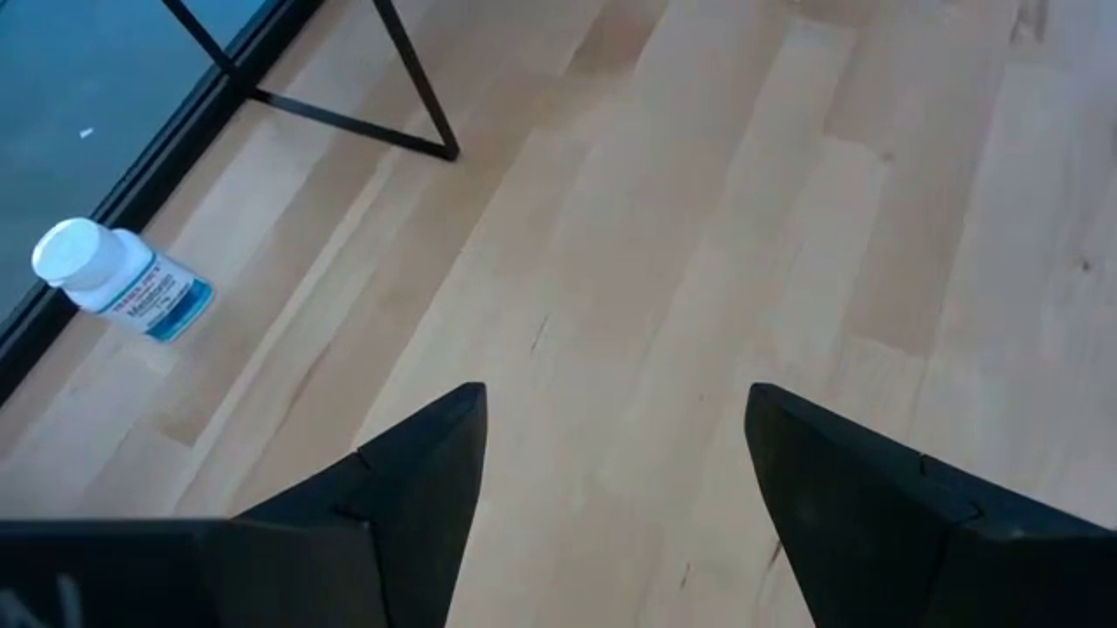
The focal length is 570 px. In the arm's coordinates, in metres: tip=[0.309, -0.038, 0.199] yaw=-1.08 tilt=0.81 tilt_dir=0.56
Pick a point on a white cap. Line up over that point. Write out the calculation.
White cap: at (79, 250)
Going straight down, the gripper lands at: (617, 530)
Gap right in the image ≈ -0.292 m
Gap up in the image ≈ 0.143 m
Image right, in the arm's axes = (cos(yaw), sin(yaw)) = (cos(-1.08), sin(-1.08)) = (0.471, -0.882)
Image up, in the arm's axes = (-sin(yaw), cos(yaw)) = (0.882, 0.471)
Move = gap right × image right + gap up × image up = -0.292 × (0.471, -0.882) + 0.143 × (0.882, 0.471) = (-0.011, 0.325) m
Goal = tip + move = (0.309, -0.038) + (-0.011, 0.325) = (0.298, 0.287) m
Distance to move = √((-0.011)² + 0.325²) = 0.325 m
Lined up before the move (within 0.02 m)? 0.325 ≥ 0.02, so no
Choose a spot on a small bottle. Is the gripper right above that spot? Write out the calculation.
Small bottle: at (117, 278)
Going straight down, the gripper lands at: (617, 530)
Gap right in the image ≈ -0.284 m
Gap up in the image ≈ 0.136 m
Image right, in the arm's axes = (cos(yaw), sin(yaw)) = (cos(-1.08), sin(-1.08)) = (0.471, -0.882)
Image up, in the arm's axes = (-sin(yaw), cos(yaw)) = (0.882, 0.471)
Move = gap right × image right + gap up × image up = -0.284 × (0.471, -0.882) + 0.136 × (0.882, 0.471) = (-0.014, 0.315) m
Goal = tip + move = (0.309, -0.038) + (-0.014, 0.315) = (0.295, 0.277) m
Distance to move = √((-0.014)² + 0.315²) = 0.315 m
Lined up (within 0.02 m)? 0.315 ≥ 0.02, so no
